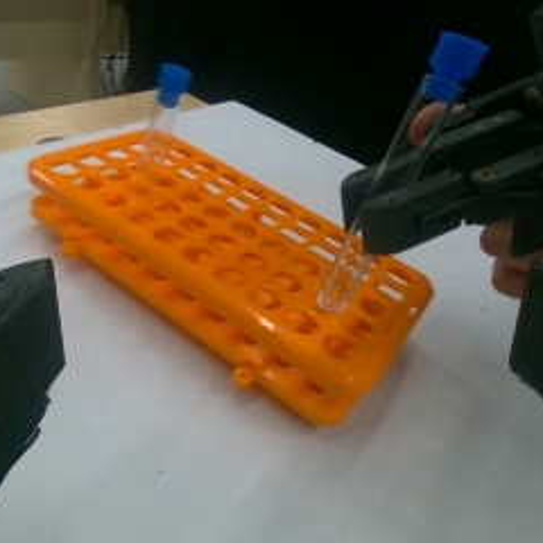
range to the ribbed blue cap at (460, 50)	16.7cm
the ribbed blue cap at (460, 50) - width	1.5cm
